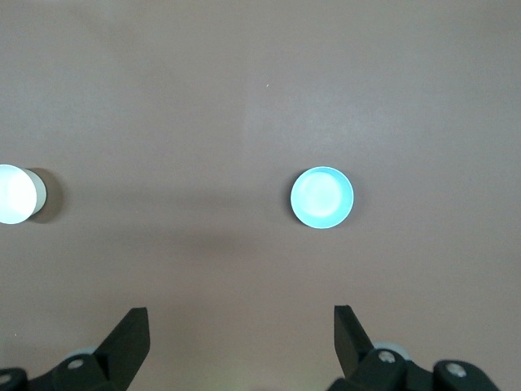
the blue bowl at (323, 198) how wide
Measure in cm. Roughly is fine. Leave out the unit.

12

How far would I have to move to get from the blue bowl at (323, 198) to the white bowl at (12, 195) in a straight line (cm)? Roughly is fine. Leave out the unit.

61

